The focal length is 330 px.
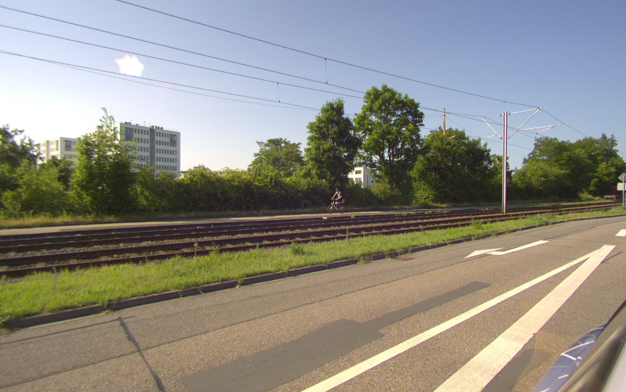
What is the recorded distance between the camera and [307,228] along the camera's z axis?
14.8m

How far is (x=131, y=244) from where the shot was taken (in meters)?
10.1

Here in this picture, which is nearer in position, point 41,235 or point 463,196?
point 41,235

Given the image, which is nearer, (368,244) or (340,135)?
(368,244)

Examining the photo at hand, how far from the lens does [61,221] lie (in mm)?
16242

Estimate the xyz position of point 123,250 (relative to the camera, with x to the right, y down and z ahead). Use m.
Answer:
(-5.13, 1.41, 8.83)

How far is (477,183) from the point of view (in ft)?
138

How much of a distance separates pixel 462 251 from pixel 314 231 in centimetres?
549

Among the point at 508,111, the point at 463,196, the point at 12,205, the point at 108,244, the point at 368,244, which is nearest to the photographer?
the point at 368,244

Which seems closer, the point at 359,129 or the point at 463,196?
the point at 359,129

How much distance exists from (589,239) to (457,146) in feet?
88.7

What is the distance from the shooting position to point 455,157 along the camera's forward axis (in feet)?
119

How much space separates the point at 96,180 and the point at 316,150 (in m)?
15.4

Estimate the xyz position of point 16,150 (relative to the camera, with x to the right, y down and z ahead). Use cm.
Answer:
(-2736, -405, 2992)

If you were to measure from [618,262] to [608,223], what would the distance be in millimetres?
11612

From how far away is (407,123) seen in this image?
101 feet

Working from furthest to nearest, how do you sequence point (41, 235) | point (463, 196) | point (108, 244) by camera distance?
point (463, 196) > point (41, 235) > point (108, 244)

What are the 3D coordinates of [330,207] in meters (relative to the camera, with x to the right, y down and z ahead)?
(1.30, 0.77, 24.11)

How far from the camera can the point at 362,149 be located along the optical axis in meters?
32.7

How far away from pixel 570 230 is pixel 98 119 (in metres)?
22.7

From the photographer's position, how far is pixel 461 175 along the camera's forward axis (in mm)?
39833

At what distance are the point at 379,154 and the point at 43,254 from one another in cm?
2915

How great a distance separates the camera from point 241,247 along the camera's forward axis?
30.4 feet
